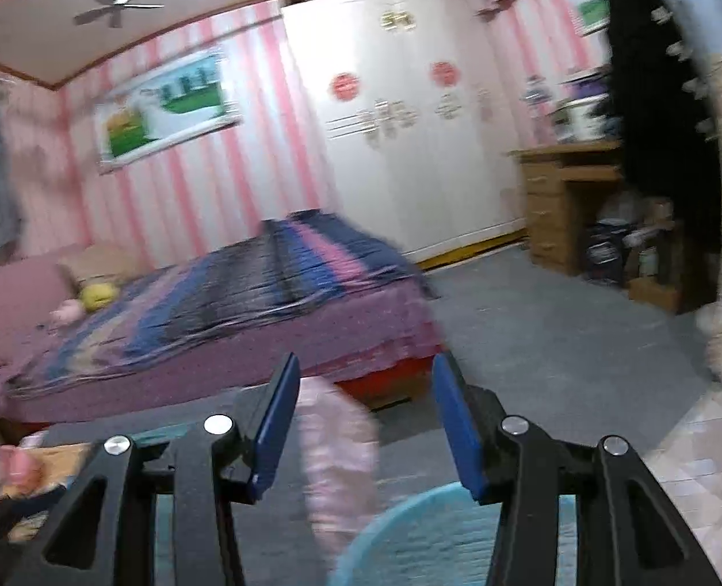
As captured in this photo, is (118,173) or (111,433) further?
(118,173)

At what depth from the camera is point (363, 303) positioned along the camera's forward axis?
1.015 meters

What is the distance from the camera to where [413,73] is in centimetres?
214.0

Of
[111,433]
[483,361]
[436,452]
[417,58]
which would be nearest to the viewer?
[111,433]

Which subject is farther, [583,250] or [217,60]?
[217,60]

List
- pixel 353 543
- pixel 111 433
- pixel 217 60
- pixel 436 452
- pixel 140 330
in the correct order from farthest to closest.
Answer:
pixel 217 60 > pixel 140 330 > pixel 436 452 > pixel 111 433 > pixel 353 543

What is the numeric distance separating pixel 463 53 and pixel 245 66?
5.814 feet

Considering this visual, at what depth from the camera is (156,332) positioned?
102.4cm

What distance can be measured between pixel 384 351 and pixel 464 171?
1824mm

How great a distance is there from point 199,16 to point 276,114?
1.245 metres

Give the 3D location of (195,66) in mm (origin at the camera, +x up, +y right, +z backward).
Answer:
(1871, -1412, -2297)

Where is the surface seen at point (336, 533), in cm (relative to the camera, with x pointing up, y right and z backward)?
(-26.0, -2.6, -31.6)

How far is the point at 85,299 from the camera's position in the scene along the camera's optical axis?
1704mm

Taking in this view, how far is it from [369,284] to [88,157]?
9.800 ft

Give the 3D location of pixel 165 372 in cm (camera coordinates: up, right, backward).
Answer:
(-25.5, -59.9, -96.0)

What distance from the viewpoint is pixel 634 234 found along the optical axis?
1.275 m

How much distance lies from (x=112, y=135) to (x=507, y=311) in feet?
10.784

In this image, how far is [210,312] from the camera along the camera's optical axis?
1.059 metres

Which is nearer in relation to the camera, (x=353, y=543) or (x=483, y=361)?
(x=353, y=543)

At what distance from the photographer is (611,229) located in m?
1.415

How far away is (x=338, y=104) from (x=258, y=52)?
3.502ft

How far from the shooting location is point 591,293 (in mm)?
1515

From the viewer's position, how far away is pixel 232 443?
76mm
